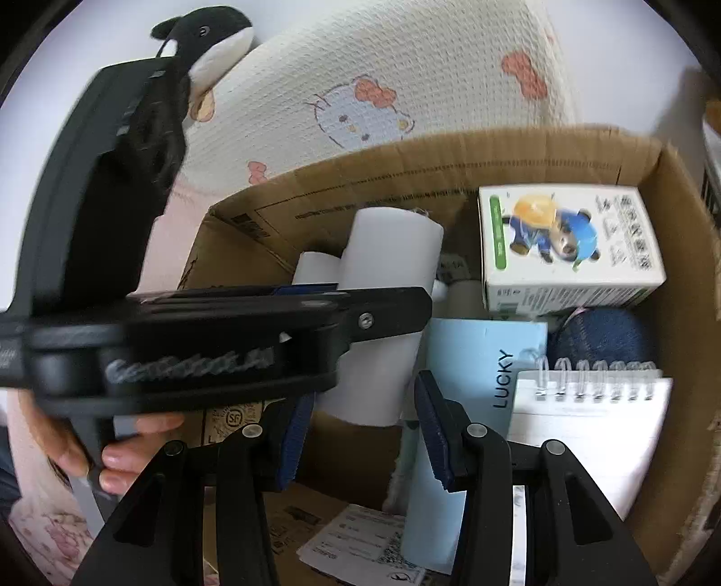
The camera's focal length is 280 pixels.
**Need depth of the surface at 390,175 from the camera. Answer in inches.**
4.8in

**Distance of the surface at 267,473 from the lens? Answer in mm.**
62mm

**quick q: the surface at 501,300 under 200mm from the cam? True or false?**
true

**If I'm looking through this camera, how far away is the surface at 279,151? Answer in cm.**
31.8cm

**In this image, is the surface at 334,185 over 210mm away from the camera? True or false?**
false

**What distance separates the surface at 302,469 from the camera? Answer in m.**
0.259m

